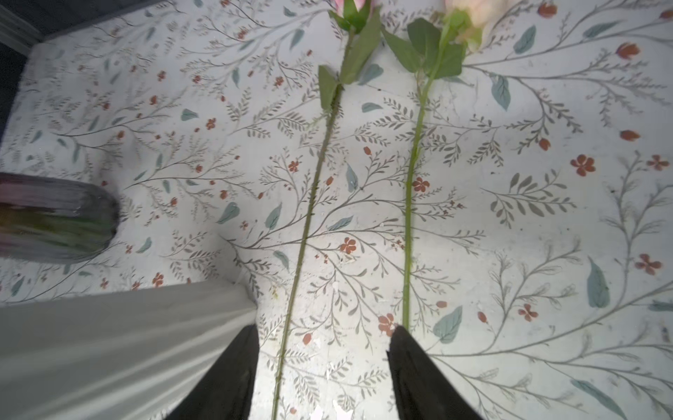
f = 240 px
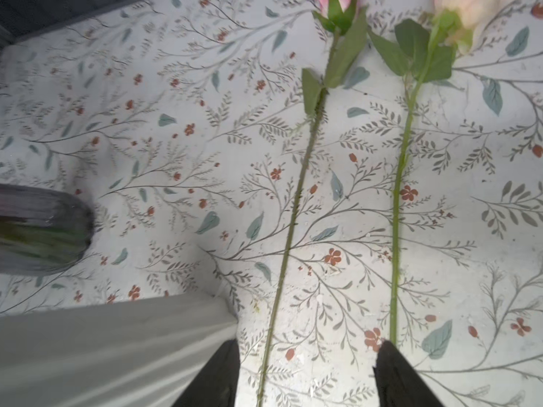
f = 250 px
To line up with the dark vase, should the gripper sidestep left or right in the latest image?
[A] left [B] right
A
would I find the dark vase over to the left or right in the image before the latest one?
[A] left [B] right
A
